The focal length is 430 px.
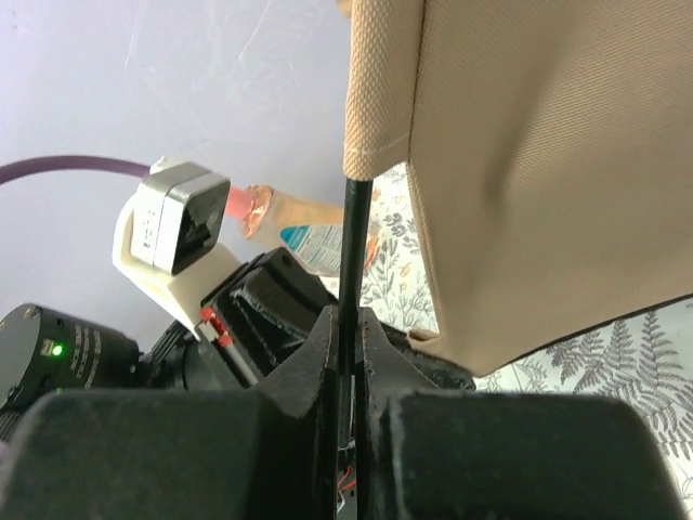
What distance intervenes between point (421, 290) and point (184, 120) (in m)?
0.35

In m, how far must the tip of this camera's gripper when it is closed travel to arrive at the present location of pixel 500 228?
0.07

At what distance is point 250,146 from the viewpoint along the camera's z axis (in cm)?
56.5

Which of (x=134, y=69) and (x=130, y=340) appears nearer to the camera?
(x=130, y=340)

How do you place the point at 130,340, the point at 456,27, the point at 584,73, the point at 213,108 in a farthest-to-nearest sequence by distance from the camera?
1. the point at 213,108
2. the point at 130,340
3. the point at 584,73
4. the point at 456,27

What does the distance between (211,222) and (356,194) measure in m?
0.14

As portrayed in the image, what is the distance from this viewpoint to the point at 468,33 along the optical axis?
104 millimetres

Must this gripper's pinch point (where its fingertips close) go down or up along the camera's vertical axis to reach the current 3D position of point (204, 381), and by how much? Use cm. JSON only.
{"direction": "down", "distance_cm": 4.1}

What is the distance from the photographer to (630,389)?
11.68 inches

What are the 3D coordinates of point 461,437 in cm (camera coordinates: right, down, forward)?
(0.8, 1.3, 3.1)

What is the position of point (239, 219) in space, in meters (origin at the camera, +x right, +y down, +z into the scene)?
(-0.119, -0.048, 0.454)

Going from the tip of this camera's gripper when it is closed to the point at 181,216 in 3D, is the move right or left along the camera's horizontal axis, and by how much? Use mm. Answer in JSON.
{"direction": "left", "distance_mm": 74}

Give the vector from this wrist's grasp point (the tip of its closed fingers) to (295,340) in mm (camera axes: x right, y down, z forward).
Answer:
(-25, 17, 57)

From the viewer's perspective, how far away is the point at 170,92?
0.49 m

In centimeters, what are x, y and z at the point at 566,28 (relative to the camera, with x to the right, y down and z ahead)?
(5.9, -6.4, 11.4)

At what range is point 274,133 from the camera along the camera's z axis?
1.862 ft

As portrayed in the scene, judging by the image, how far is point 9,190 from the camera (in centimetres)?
48.5

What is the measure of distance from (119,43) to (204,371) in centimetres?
40.7

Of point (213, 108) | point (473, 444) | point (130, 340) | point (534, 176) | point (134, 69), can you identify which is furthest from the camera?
point (213, 108)

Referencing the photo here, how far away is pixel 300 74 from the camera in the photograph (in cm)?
53.7

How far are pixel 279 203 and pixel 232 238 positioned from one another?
208 mm

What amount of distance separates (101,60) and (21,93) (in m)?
0.09

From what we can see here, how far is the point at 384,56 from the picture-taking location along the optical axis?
8.8cm

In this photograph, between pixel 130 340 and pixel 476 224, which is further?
pixel 130 340

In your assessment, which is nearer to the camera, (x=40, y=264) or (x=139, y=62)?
(x=139, y=62)

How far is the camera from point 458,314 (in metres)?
0.18

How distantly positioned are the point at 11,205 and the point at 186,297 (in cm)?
44.1
